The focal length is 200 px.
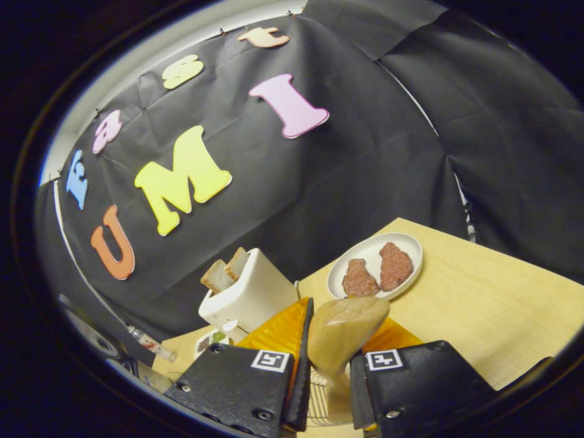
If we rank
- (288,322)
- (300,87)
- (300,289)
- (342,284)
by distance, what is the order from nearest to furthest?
(288,322), (342,284), (300,289), (300,87)

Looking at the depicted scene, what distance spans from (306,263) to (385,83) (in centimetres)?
84.4

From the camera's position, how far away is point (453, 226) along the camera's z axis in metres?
0.619

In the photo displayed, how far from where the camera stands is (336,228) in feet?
2.054

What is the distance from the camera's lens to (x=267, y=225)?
0.625 metres

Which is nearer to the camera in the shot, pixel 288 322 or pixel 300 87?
pixel 288 322

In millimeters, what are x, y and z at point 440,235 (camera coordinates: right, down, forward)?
(305, 38, 323)

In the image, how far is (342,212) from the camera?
2.026 ft

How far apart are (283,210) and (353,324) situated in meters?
0.562

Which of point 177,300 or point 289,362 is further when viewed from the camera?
point 177,300

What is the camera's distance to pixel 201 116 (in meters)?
0.589

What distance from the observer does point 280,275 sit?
429 millimetres

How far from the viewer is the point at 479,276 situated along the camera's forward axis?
17.7cm

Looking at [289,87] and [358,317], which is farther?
[289,87]

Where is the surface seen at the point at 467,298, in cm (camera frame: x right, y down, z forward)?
(23.5, 12.7, 16.6)

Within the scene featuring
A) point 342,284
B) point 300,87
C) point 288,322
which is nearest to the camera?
point 288,322

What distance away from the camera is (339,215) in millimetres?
619

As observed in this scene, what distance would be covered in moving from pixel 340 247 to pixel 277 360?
59.9cm

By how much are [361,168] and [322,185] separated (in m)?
0.145

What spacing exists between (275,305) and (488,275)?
347 mm

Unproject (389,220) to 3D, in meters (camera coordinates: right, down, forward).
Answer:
(0.331, 0.005, 0.617)

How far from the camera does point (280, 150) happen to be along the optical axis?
594 mm

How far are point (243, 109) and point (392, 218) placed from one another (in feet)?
2.263
